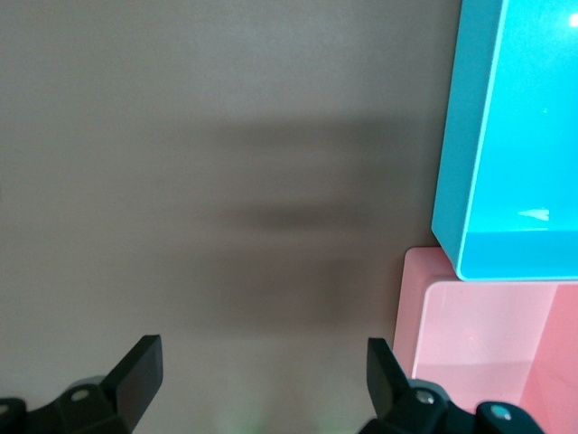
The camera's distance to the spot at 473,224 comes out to 45.2 cm.
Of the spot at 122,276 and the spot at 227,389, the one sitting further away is the spot at 227,389.
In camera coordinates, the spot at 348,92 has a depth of 39.0 cm.
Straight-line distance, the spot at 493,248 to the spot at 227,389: 44.0 cm.
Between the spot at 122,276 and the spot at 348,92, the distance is 37.7 cm.
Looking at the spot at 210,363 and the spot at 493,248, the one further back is the spot at 210,363.
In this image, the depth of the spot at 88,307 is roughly 49.3 cm.
